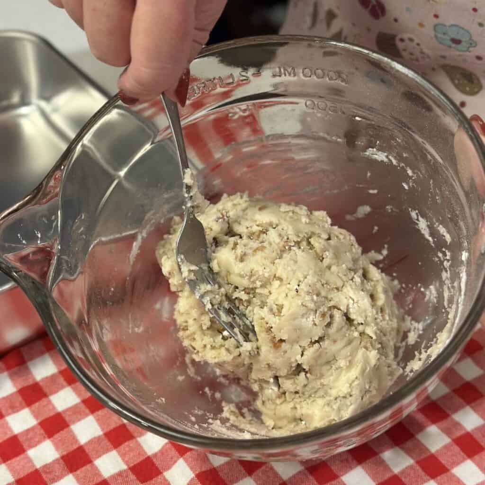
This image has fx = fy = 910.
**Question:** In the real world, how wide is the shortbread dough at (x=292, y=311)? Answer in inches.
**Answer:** Best guess: 3.6 inches.

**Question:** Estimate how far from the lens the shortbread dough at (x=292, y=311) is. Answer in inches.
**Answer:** 17.3 inches.

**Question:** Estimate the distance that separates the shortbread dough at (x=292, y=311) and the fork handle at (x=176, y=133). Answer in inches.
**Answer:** I get 4.0 inches.

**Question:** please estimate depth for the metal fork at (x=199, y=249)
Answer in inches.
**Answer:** Close to 18.1 inches.

